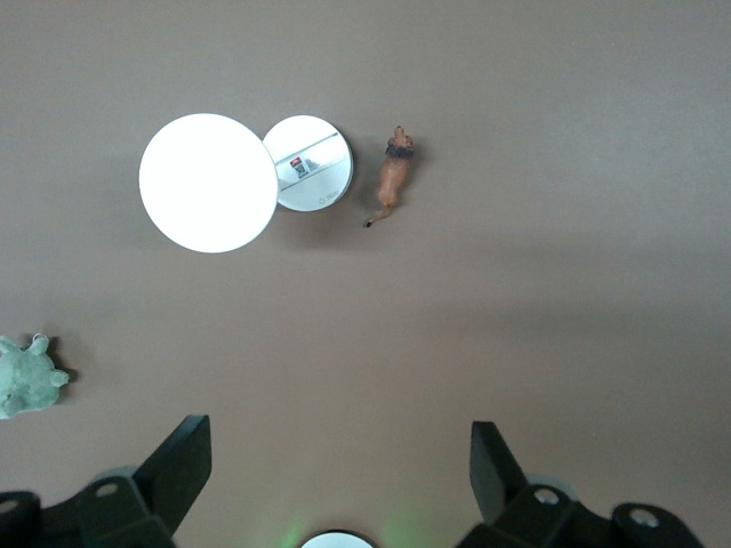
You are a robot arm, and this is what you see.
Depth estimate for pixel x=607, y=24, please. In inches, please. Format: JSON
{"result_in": 21.0}
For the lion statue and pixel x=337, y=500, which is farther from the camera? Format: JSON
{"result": "pixel x=337, y=500"}
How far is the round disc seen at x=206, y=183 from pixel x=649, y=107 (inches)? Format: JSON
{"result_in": 21.1}
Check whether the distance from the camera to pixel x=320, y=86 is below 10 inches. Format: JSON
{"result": false}
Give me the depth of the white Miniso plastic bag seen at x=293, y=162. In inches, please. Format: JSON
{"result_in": null}
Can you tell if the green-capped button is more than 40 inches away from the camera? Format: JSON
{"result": null}
